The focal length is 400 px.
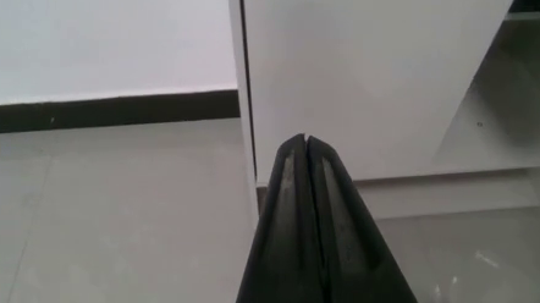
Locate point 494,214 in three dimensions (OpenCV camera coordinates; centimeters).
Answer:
(33.9, 9.5, 59.1)

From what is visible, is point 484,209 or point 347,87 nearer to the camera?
point 347,87

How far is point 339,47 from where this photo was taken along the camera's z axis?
0.341 metres

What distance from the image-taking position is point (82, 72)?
0.608 metres

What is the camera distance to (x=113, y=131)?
67.5cm

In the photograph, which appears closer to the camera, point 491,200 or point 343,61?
point 343,61

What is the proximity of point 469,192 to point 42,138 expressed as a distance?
69.5cm

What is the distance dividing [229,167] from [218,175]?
2.2 cm

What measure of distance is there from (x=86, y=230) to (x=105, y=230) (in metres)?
0.029

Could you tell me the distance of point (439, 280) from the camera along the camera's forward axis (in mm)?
528

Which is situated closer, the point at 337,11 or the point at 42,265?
the point at 337,11

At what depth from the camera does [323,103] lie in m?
0.389

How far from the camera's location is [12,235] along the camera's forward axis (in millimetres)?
568

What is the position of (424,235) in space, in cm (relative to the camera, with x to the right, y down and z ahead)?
(22.4, 12.1, 56.9)

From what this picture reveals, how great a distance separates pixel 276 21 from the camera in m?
0.315

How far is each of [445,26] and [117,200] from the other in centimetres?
49.6

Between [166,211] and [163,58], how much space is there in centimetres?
23.0

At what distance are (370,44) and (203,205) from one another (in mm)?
358

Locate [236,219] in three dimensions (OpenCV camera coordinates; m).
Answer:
(-0.049, 0.100, 0.582)

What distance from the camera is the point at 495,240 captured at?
0.564 meters

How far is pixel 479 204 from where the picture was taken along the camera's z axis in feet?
1.945
